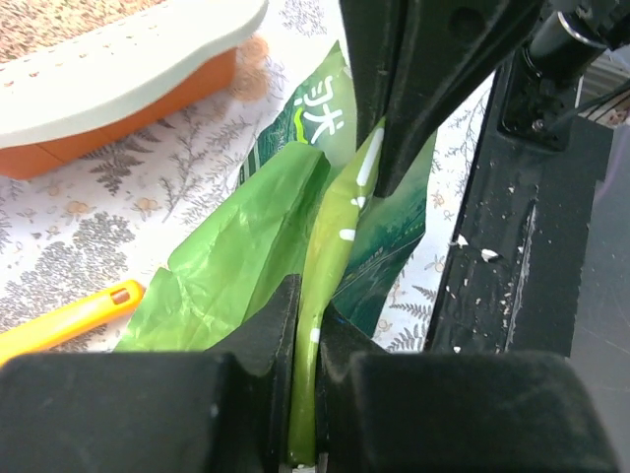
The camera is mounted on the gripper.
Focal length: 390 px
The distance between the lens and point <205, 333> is 13.1 centimetres.
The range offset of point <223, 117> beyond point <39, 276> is 5.0 centimetres.
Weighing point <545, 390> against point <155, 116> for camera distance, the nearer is point <545, 390>.
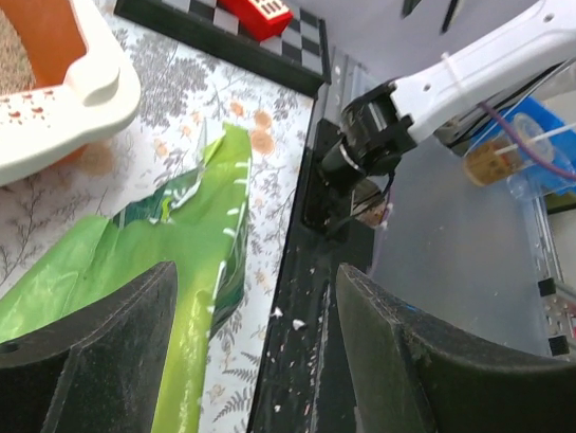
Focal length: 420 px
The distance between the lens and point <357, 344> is 11.7 centimetres.
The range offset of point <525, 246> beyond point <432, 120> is 34.2 centimetres.
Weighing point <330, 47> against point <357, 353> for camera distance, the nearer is point <357, 353>.
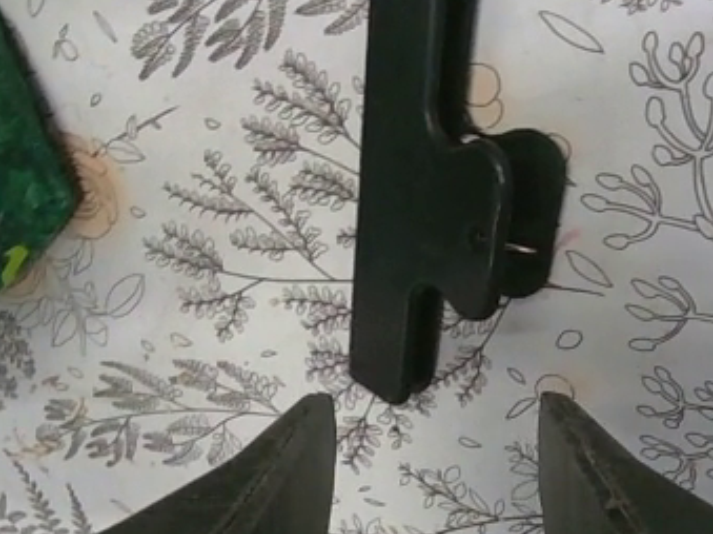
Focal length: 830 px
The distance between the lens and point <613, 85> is 15.4 centimetres.
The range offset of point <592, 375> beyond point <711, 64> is 3.2 centimetres.
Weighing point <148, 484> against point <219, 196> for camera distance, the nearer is point <219, 196>.
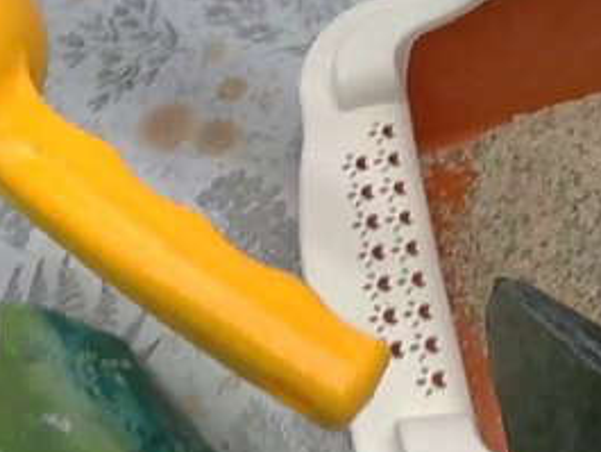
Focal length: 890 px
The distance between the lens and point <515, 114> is 54.7 centimetres.
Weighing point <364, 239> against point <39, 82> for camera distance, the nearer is point <39, 82>.
